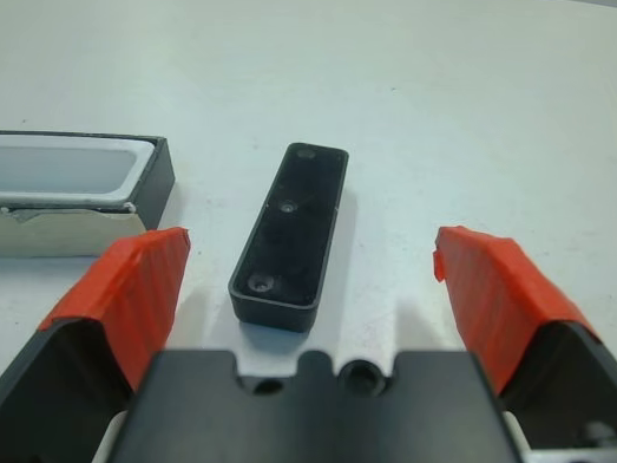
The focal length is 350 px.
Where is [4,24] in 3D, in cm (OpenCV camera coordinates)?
(-24.7, -16.8, 29.7)

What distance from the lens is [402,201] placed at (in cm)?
16.7

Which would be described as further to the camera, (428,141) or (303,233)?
(428,141)

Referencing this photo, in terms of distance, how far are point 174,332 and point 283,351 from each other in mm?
35

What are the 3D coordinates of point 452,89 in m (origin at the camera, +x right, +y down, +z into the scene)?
(0.108, -0.106, 0.277)

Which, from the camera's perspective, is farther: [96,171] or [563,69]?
[563,69]

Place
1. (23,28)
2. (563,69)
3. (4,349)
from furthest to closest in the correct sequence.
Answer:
(563,69), (23,28), (4,349)

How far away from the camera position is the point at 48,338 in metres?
0.06

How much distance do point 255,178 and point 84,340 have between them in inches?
4.48

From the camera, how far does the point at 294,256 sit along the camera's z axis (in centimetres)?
11.2

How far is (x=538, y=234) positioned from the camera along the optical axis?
0.512 feet

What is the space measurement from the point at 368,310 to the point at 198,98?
175 mm

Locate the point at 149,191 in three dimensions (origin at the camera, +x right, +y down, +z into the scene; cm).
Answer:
(-5.8, -1.4, 13.0)

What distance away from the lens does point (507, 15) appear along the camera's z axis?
0.48 m

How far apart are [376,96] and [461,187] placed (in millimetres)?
107

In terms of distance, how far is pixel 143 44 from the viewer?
285 millimetres

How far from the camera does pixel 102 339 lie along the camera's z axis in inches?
2.73

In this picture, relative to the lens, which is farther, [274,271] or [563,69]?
[563,69]

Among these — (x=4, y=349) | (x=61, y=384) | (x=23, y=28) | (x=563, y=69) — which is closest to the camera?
(x=61, y=384)

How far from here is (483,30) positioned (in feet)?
1.35

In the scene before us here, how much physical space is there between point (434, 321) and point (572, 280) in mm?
64

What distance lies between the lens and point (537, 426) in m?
0.07

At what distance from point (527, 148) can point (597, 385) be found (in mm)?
195
